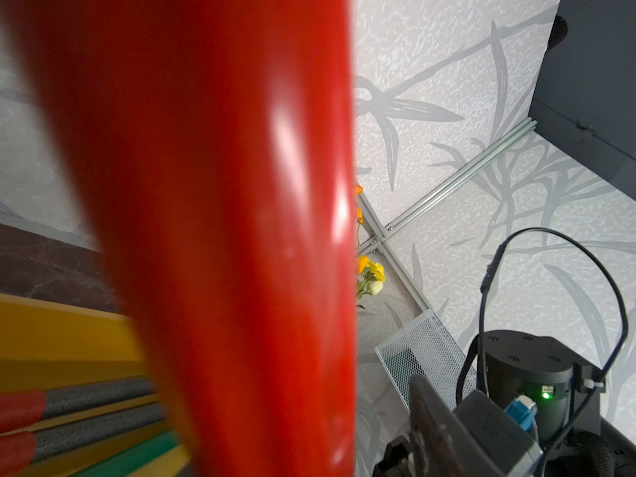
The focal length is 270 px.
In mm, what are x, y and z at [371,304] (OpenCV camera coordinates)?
(168, 191, 820)

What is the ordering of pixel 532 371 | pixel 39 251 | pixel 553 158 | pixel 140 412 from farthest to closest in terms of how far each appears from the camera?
1. pixel 553 158
2. pixel 39 251
3. pixel 140 412
4. pixel 532 371

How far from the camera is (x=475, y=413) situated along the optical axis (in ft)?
0.377

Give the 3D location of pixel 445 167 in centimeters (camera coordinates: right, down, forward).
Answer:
(38.4, -19.8, 77.3)

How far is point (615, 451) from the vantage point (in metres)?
0.180

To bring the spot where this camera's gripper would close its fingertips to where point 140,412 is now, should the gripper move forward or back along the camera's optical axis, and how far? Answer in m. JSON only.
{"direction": "forward", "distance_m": 0.203}

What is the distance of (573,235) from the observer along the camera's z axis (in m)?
0.649

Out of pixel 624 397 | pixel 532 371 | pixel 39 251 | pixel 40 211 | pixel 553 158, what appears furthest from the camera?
pixel 553 158

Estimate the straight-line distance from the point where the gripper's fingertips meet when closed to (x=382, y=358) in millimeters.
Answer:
631

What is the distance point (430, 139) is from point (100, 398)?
2.406 ft

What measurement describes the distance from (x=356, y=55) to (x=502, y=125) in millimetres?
575

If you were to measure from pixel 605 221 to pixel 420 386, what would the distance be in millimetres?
896

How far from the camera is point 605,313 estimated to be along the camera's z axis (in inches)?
22.61

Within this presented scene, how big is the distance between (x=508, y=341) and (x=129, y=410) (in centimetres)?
36.1

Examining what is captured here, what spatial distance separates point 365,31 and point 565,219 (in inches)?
27.31

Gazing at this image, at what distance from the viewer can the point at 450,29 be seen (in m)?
0.468

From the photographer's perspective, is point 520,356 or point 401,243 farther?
point 401,243

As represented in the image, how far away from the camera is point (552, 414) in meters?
0.156

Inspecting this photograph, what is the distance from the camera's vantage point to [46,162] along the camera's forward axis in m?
0.371

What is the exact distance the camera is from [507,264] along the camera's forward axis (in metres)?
0.699

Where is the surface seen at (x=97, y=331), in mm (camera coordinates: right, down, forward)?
(-241, 95, 315)

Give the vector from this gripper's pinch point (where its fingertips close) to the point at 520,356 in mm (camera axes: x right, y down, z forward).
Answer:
(131, 26, 78)

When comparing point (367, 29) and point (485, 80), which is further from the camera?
point (485, 80)

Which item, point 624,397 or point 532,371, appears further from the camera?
point 624,397

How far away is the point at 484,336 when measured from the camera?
0.662 feet

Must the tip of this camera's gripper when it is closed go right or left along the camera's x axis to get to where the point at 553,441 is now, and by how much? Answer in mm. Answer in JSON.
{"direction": "right", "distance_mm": 137}

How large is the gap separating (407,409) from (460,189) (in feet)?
2.047
